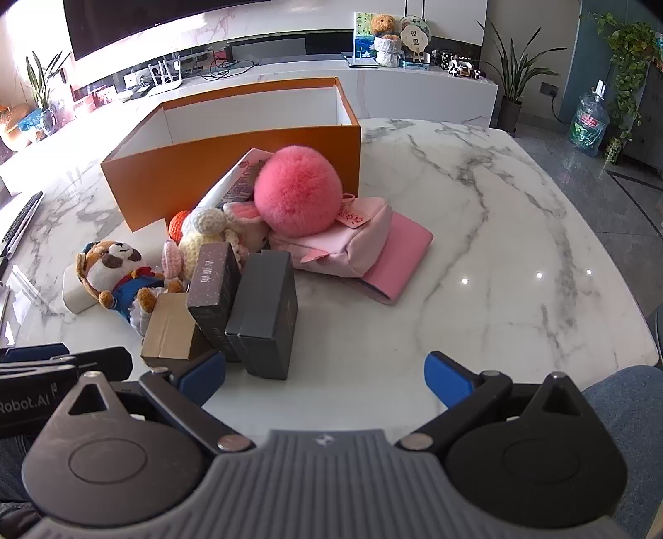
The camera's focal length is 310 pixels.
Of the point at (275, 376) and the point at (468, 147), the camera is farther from the point at (468, 147).
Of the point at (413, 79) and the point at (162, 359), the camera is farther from the point at (413, 79).
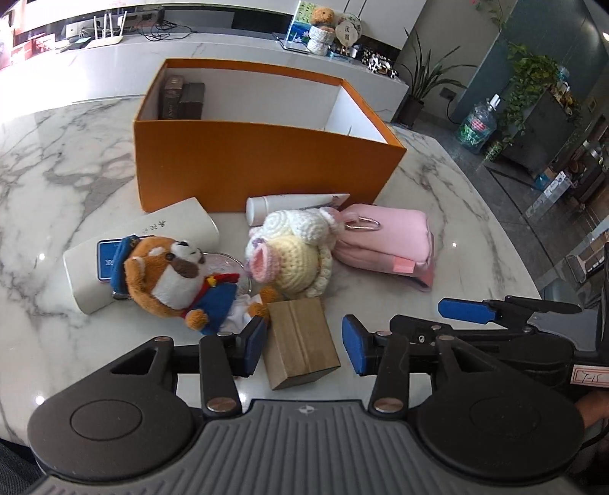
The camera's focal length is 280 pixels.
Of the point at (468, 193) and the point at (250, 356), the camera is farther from the point at (468, 193).
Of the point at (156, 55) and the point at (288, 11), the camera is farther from the point at (288, 11).
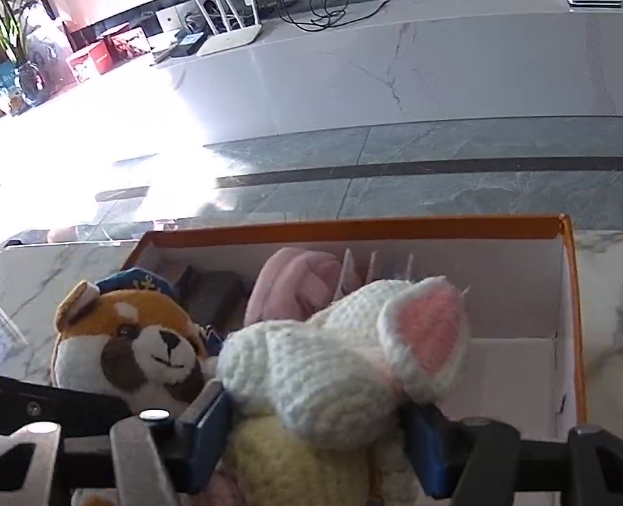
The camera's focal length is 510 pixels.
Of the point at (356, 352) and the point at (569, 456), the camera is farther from the point at (356, 352).
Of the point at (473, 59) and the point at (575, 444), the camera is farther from the point at (473, 59).
